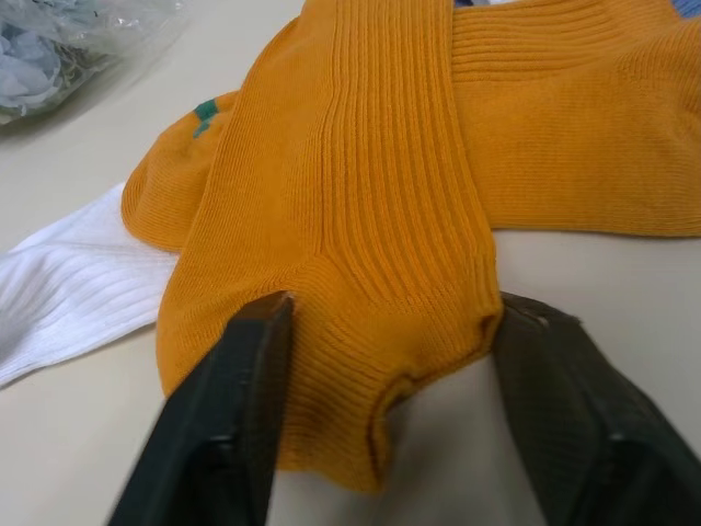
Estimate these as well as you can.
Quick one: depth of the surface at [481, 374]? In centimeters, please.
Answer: Around 9.2 cm.
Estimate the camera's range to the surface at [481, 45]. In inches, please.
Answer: Roughly 4.8 in.
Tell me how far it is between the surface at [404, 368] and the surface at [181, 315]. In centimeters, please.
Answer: My estimate is 5.7 cm.
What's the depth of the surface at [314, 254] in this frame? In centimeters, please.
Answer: 10.1 cm from the camera.
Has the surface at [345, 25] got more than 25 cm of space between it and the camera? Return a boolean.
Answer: False
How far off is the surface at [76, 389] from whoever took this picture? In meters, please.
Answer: Looks like 0.125 m.
